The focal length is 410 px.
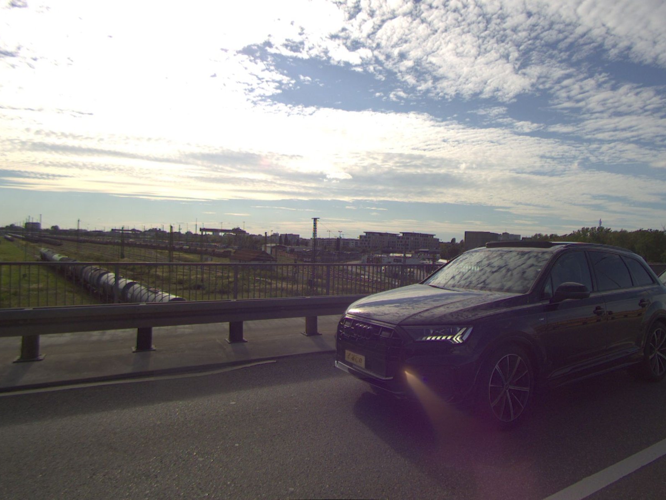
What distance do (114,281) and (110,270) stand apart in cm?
27

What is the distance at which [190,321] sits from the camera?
587cm

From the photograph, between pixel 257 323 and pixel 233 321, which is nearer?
pixel 233 321

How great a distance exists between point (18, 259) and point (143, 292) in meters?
2.12

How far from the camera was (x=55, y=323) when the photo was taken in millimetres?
5114

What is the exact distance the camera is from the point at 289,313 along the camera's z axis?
21.7 feet

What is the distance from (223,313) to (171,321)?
73 centimetres

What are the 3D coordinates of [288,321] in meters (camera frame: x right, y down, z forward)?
(-0.85, 1.32, 7.87)

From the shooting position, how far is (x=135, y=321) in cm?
547

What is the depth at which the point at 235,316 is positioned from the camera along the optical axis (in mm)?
6168

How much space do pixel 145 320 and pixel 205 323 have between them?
181 centimetres

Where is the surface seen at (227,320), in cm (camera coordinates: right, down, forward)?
(-162, 104, 633)

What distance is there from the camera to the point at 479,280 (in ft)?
19.3

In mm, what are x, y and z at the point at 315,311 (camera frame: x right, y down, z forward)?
(-282, 990, 6852)

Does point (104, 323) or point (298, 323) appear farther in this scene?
point (298, 323)

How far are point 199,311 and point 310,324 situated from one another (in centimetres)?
200

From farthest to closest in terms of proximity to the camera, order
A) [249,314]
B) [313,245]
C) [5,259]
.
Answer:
[313,245], [5,259], [249,314]

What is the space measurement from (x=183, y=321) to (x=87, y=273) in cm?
346

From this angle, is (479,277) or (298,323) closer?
(479,277)

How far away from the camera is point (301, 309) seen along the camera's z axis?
6.76m

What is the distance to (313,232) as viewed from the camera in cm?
7609

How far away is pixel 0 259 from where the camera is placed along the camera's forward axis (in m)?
7.18

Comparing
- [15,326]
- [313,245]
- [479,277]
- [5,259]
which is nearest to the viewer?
[15,326]
